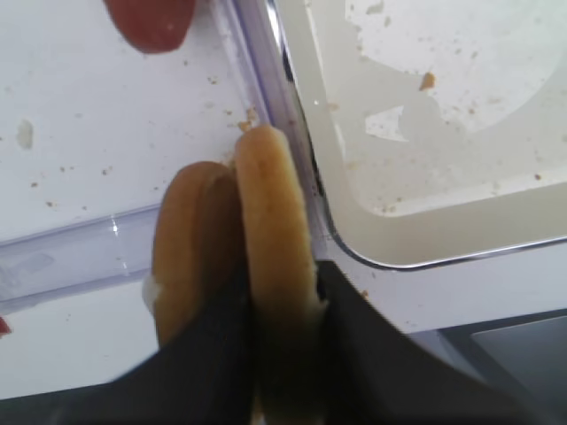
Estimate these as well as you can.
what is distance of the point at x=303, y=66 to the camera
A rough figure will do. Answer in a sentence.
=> The point at x=303, y=66 appears at a camera distance of 158 millimetres.
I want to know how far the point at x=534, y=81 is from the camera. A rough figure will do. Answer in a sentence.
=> The camera sees the point at x=534, y=81 at a depth of 159 millimetres.
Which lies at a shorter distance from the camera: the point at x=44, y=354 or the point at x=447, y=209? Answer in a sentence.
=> Comparing the point at x=44, y=354 with the point at x=447, y=209, the nearer to the camera is the point at x=447, y=209.
